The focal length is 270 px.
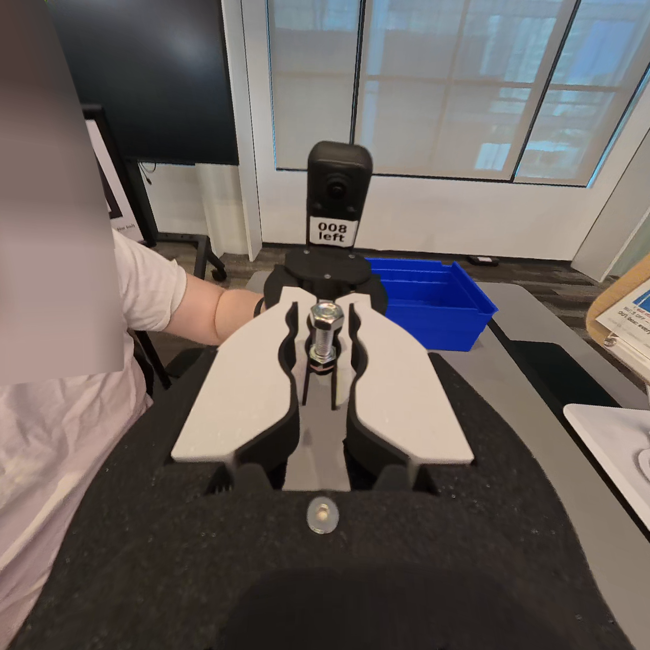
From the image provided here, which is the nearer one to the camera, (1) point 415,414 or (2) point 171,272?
(1) point 415,414

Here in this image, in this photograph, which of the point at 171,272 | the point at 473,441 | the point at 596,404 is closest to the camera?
the point at 473,441

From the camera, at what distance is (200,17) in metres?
1.152

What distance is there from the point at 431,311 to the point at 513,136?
299.6 centimetres

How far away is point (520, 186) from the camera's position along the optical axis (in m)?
2.593

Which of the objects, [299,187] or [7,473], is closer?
[7,473]

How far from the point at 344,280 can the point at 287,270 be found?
0.046 m

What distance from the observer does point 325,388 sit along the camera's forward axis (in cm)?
43.8

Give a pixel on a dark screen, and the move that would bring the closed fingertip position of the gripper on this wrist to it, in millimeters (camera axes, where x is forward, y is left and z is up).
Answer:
(147,81), offset (1116, 818, 1116)

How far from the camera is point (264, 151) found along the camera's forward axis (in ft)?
8.316

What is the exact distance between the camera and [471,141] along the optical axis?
248.0 cm

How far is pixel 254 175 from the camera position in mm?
2604

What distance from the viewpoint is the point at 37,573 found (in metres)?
0.269

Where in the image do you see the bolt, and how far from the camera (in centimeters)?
[324, 334], 14.6 centimeters

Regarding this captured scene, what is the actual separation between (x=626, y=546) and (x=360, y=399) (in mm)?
415

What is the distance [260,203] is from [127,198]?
231.0 centimetres

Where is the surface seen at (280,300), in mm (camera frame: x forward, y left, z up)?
(192, 32, 17)

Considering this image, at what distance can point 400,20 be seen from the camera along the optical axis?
6.852ft

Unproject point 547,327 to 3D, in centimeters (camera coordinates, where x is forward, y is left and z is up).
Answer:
(60.2, -49.1, -0.6)
